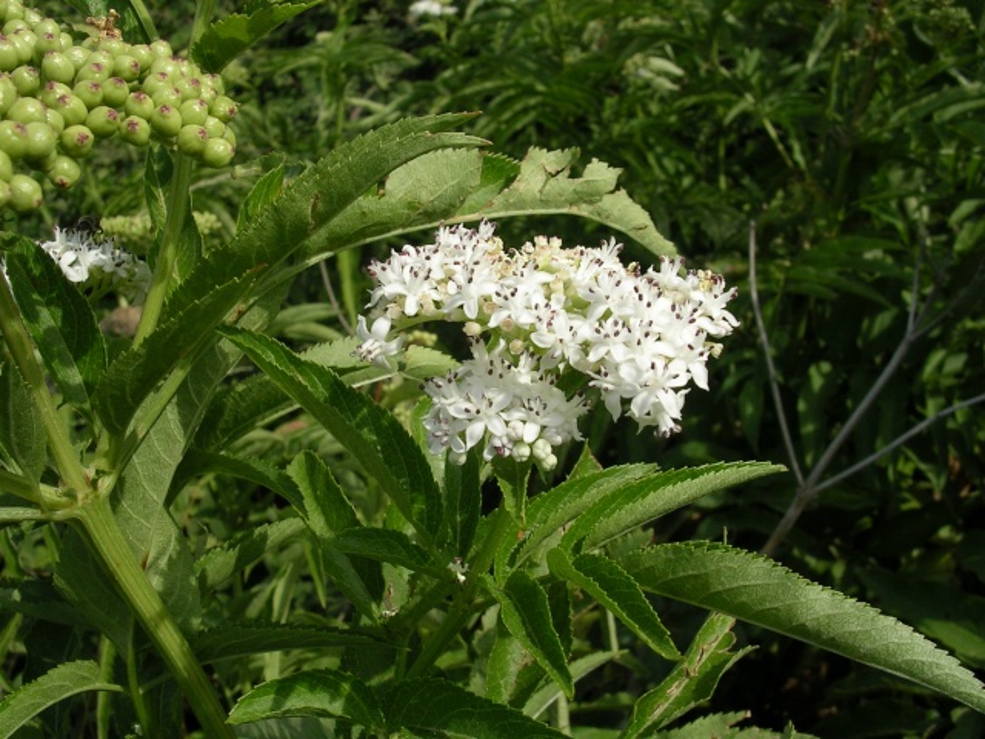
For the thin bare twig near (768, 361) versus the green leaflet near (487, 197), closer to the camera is the green leaflet.
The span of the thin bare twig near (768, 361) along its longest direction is nine centimetres.
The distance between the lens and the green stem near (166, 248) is thirty-four centimetres.
